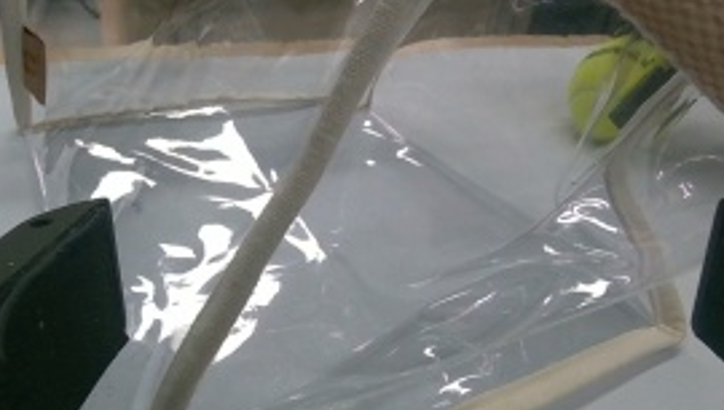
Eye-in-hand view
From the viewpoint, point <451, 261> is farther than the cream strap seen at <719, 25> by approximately 18.5 cm.
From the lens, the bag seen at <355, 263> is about 23.8 cm away.
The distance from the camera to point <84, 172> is 26.8 cm.
